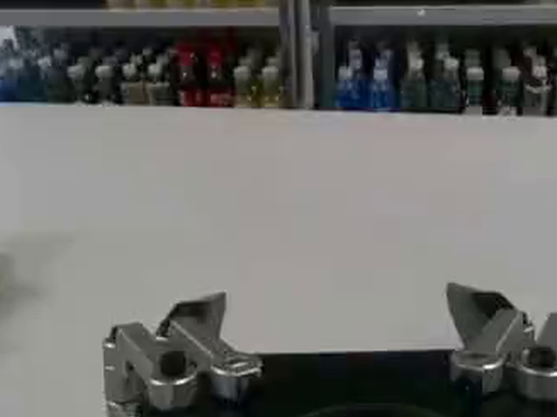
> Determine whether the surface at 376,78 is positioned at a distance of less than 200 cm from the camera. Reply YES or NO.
YES
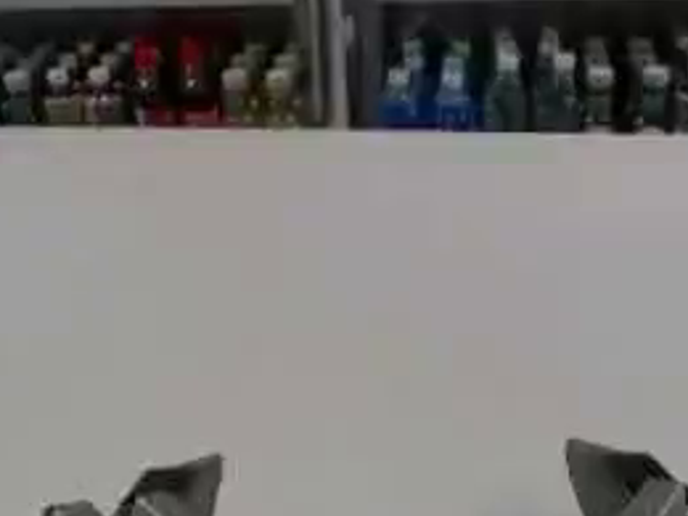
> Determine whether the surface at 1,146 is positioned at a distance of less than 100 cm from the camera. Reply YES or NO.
YES
